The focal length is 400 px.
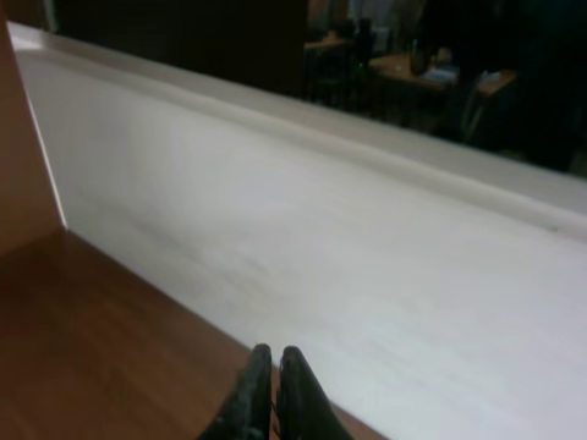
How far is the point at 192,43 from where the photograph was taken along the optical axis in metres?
0.972

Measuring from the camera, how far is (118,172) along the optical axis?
2.085 feet

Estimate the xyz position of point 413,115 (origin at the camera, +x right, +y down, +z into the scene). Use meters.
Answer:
(0.689, -0.601, 2.296)

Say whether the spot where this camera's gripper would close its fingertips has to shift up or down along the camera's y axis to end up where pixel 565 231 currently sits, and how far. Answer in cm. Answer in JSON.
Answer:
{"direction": "up", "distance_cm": 2.6}

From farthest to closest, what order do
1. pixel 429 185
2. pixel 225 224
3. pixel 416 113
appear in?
1. pixel 416 113
2. pixel 225 224
3. pixel 429 185

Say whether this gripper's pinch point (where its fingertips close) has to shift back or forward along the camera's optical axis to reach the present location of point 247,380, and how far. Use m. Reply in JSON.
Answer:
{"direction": "back", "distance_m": 0.023}

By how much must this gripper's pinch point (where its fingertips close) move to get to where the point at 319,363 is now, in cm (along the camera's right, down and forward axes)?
(3.9, 16.4, 45.5)

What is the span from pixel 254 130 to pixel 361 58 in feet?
7.134

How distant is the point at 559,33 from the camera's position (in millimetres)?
1868

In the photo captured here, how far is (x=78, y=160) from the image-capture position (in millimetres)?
692

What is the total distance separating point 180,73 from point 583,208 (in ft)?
1.498

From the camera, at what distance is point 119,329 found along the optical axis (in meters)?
0.636

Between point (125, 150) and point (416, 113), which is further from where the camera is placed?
point (416, 113)

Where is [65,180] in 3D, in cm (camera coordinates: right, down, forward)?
(-44.6, -7.8, 75.7)

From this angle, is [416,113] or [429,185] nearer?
[429,185]

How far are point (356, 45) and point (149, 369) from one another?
228.8 centimetres

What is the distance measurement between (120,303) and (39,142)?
1.153 feet

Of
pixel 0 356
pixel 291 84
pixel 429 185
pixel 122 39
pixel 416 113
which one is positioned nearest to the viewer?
pixel 429 185

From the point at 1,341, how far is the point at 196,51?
0.758 meters

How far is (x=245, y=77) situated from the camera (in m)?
1.190

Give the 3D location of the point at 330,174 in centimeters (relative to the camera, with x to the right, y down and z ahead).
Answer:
(3.8, -4.7, 40.7)

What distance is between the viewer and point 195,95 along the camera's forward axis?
18.71 inches

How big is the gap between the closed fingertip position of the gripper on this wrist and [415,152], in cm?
31.3

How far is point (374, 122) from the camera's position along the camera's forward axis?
0.403 meters

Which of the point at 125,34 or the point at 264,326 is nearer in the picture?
the point at 264,326

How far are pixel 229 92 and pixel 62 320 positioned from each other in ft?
1.548

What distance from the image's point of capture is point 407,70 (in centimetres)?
224.0
